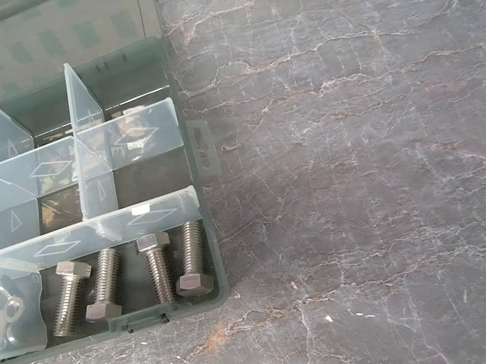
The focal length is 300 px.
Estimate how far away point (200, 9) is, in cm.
29.5
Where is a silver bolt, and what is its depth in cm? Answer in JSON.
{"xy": [104, 309], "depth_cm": 20.5}
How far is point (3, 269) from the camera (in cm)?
20.8
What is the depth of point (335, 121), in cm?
23.9
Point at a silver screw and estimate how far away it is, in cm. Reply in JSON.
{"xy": [195, 283], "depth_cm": 20.0}
